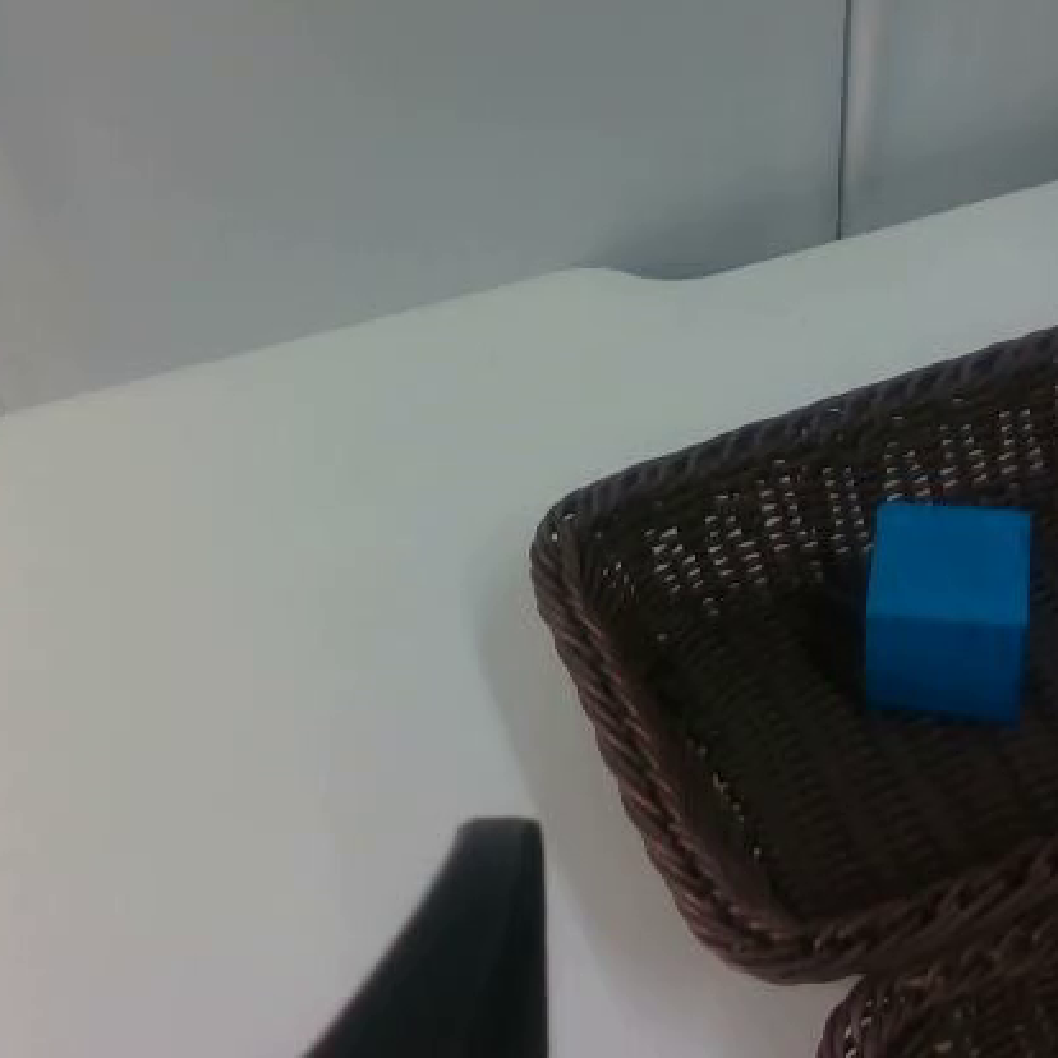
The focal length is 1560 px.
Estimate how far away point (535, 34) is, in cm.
62.9
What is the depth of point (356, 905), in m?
0.52
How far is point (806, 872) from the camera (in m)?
0.49
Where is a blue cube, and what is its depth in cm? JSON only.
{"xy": [949, 609], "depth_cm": 49.0}
